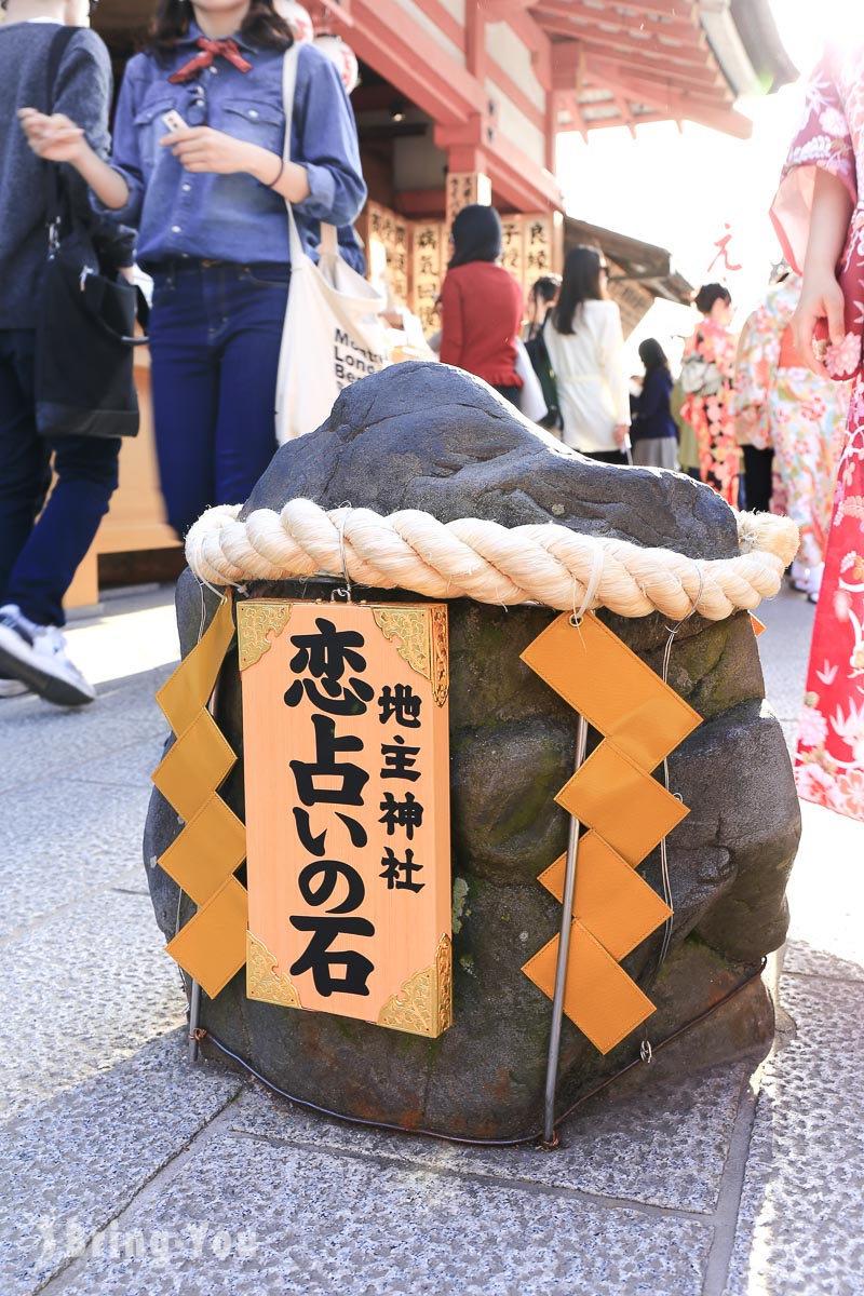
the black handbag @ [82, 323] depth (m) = 2.79
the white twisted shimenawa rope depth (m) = 1.33
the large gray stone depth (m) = 1.38
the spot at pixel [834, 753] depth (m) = 1.88
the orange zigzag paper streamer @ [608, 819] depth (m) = 1.39
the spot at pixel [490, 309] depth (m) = 3.79
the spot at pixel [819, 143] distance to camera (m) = 1.86
